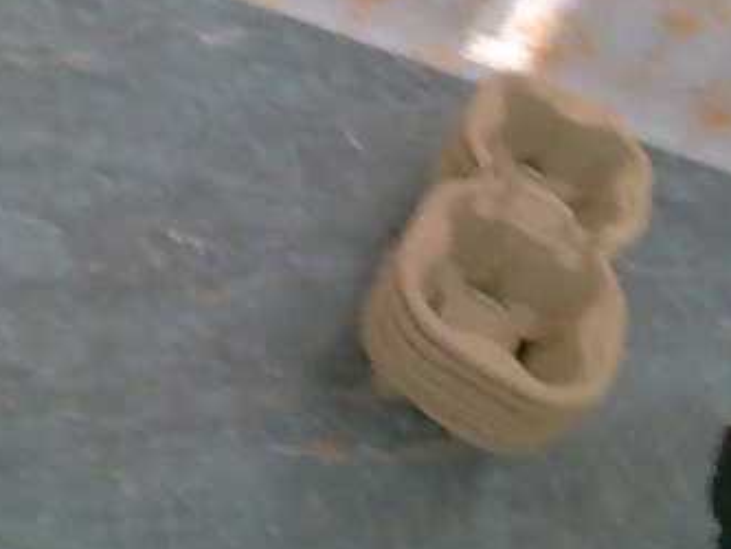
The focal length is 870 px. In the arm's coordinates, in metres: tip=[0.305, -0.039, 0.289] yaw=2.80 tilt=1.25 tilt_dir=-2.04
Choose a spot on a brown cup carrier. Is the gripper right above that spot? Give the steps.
Brown cup carrier: pixel (508, 323)
Going straight down, the gripper lands: below the image
Error right in the image ≈ 0.187 m
Error up in the image ≈ 0.196 m
Image right, in the arm's axes = (cos(yaw), sin(yaw)) = (cos(2.80), sin(2.80)) = (-0.942, 0.335)
Image up, in the arm's axes = (-sin(yaw), cos(yaw)) = (-0.335, -0.942)
Move = error right × image right + error up × image up = 0.187 × (-0.942, 0.335) + 0.196 × (-0.335, -0.942) = (-0.242, -0.122) m
Goal = tip + move = (0.305, -0.039) + (-0.242, -0.122) = (0.063, -0.161) m
Distance to move = √((-0.242)² + (-0.122)²) = 0.271 m
Lined up (within 0.02 m)? 0.271 ≥ 0.02, so no
